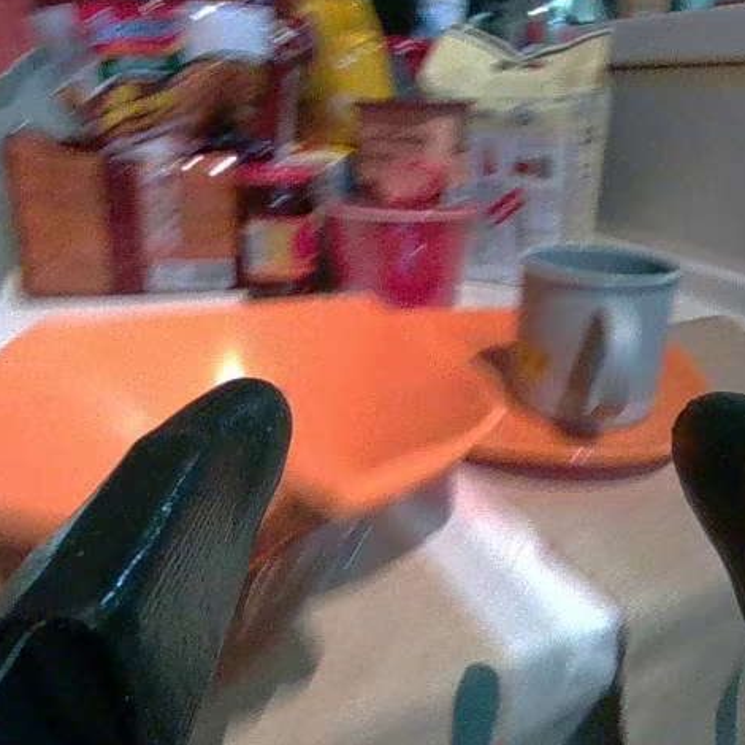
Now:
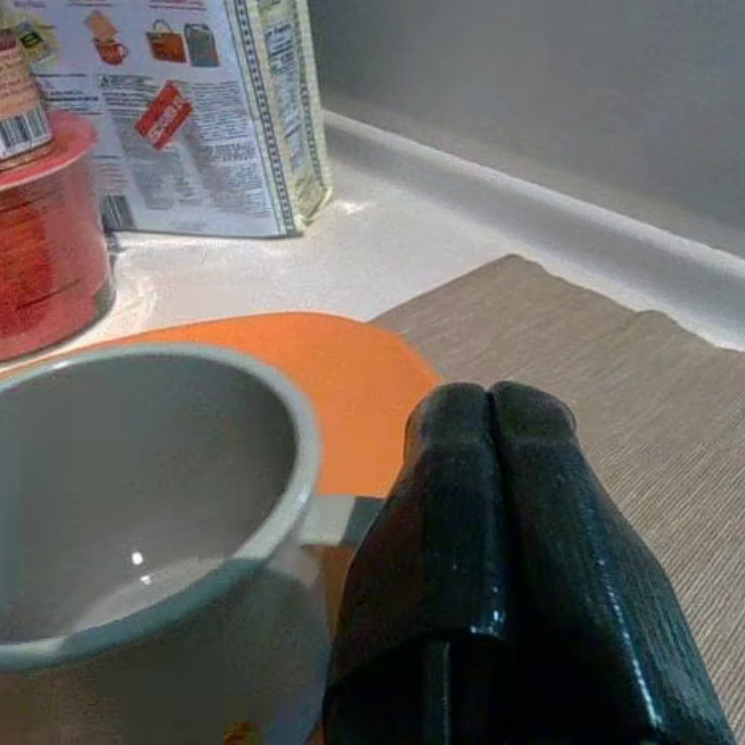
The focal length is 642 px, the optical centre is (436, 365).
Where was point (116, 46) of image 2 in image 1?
[495, 164]
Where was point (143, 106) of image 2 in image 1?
[498, 198]
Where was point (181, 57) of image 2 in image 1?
[532, 172]
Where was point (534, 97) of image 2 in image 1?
[743, 220]
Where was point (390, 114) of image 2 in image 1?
[633, 233]
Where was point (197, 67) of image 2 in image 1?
[539, 178]
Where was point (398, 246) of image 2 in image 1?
hidden
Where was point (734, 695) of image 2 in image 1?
out of view
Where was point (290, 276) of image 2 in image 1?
hidden
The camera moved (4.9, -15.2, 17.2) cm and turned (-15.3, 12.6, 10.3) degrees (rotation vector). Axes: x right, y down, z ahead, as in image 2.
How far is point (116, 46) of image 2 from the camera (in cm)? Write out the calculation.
Same point in image 1: (495, 164)
Lens distortion: small
Without the rotation = (495, 164) rotated by (15.3, -12.6, -10.3) degrees = (292, -45)
Parallax in x = 292 - 116 = 176 px
Pixels from centre = 292 - 436 = -144 px
Depth = (focal length * move right - pixels from centre * move ahead) / parallax = (642 * 4.9 - (-144) * 17.2) / 176 = (3145.8 - (-2476.8)) / 176 = 5622.6 / 176 = 31.9 cm
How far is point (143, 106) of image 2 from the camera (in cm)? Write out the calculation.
Same point in image 1: (498, 198)
Lens distortion: small
Without the rotation = (498, 198) rotated by (15.3, -12.6, -10.3) degrees = (303, -2)
Parallax in x = 303 - 143 = 160 px
Pixels from centre = 303 - 436 = -133 px
Depth = (focal length * move right - pixels from centre * move ahead) / parallax = (642 * 4.9 - (-133) * 17.2) / 160 = (3145.8 - (-2287.6)) / 160 = 5433.4 / 160 = 34.0 cm
